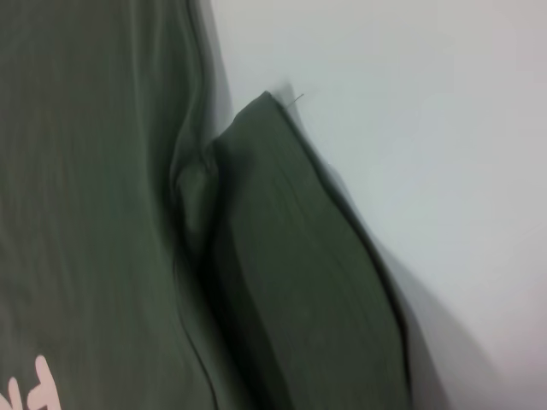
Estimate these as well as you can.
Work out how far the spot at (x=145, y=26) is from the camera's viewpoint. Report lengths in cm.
27.9cm

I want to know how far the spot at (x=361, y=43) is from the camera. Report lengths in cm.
20.7cm

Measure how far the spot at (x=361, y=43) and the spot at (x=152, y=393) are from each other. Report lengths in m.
0.186m

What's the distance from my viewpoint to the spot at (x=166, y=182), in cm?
25.6cm

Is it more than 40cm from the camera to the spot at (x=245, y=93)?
No

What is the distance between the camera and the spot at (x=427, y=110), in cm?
18.9cm

